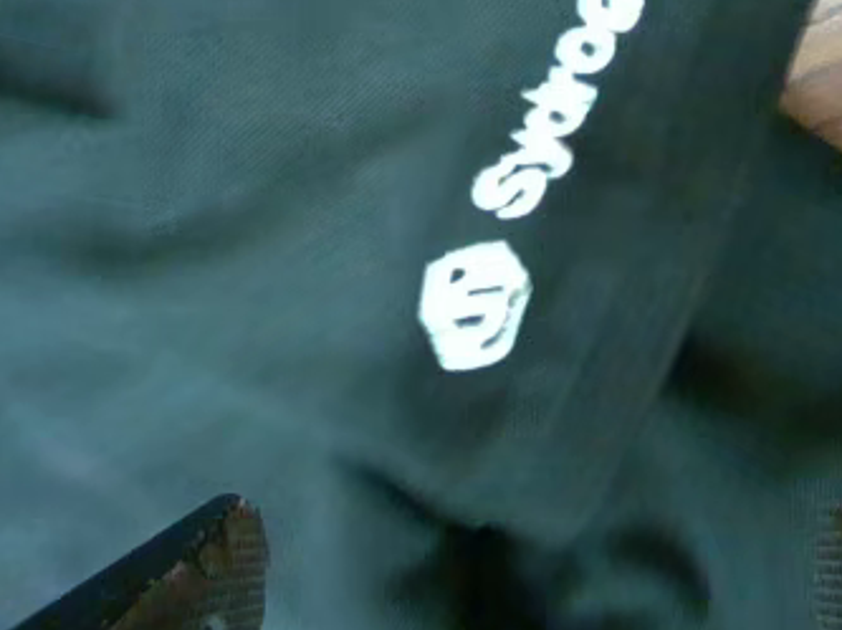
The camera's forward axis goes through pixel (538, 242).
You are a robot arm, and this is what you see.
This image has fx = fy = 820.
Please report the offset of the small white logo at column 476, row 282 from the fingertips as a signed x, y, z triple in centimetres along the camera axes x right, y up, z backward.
(-1.1, 2.8, -5.1)
